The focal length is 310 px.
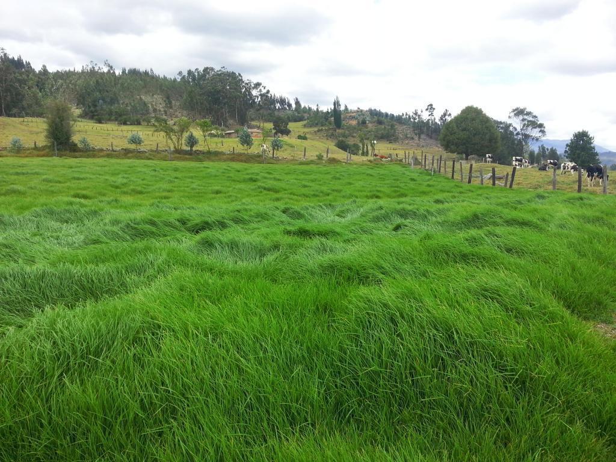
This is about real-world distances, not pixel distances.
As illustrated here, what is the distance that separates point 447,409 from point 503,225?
4787 millimetres

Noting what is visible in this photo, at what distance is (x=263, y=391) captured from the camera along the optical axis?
4.66 ft

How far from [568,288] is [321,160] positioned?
43113 millimetres

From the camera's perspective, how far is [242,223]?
6.70 meters

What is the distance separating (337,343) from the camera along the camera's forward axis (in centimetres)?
172

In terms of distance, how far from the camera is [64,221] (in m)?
6.94

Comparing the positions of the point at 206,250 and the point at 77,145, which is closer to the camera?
the point at 206,250

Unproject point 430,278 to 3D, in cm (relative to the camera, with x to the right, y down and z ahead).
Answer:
(104, 40, 265)

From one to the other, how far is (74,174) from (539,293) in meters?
20.9

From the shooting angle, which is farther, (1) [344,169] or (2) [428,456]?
(1) [344,169]

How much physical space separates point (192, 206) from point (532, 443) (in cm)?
883

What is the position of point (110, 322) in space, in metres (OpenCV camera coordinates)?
(-1.19, 0.55, 1.88)

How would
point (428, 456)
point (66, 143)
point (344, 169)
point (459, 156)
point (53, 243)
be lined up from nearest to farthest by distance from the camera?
point (428, 456), point (53, 243), point (344, 169), point (66, 143), point (459, 156)

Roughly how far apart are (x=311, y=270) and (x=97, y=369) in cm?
195

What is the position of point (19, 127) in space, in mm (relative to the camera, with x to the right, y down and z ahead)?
(-53731, -19218, 57906)

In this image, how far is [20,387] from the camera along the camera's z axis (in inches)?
55.9

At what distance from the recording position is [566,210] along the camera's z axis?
22.2 feet

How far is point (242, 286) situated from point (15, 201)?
1039 centimetres

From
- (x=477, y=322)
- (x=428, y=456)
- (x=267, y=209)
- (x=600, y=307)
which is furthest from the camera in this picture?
(x=267, y=209)

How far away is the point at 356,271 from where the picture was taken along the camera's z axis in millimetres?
3062

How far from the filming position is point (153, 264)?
10.8 ft

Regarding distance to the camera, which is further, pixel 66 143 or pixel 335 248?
pixel 66 143

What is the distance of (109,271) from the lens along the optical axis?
9.85 ft
